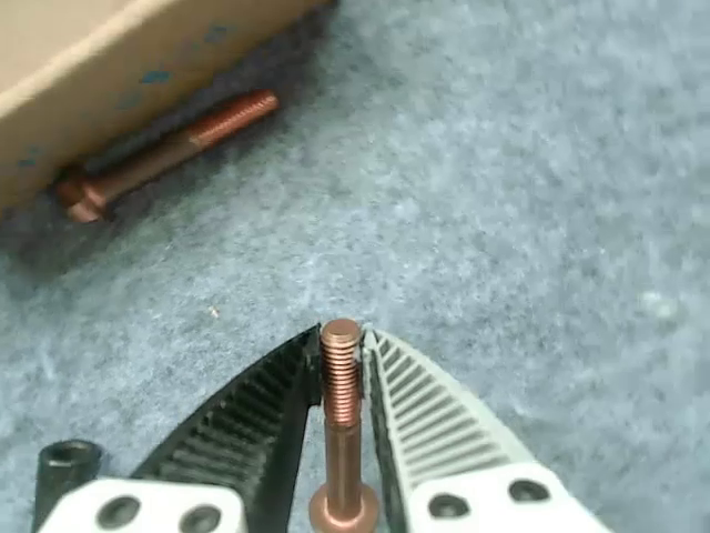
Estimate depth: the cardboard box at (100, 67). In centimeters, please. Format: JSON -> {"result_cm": 11.6}
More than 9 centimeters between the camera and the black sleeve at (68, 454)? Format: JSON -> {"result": true}
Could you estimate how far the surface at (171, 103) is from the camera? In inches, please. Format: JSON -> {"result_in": 6.2}
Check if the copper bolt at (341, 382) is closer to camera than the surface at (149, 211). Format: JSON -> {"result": true}
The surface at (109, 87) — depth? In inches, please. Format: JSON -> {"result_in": 4.9}
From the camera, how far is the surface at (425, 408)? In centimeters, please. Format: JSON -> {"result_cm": 9.5}
